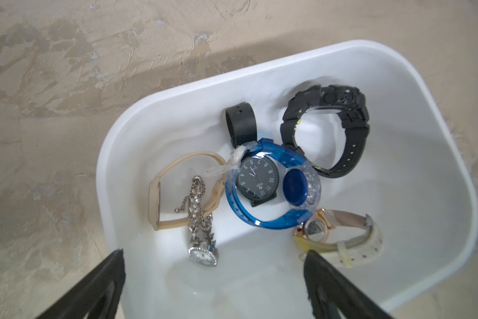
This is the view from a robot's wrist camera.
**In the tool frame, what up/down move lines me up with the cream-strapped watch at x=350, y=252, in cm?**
down 2.3

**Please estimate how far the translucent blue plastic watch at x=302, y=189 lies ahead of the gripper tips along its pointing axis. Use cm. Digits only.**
6.1

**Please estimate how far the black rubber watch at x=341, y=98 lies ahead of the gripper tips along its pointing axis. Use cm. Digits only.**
8.6

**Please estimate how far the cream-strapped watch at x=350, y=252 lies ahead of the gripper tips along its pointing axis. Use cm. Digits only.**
2.0

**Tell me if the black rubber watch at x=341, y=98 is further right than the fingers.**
yep

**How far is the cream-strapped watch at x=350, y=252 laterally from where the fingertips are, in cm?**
right 9.0

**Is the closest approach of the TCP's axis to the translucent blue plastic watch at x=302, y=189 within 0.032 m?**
nope

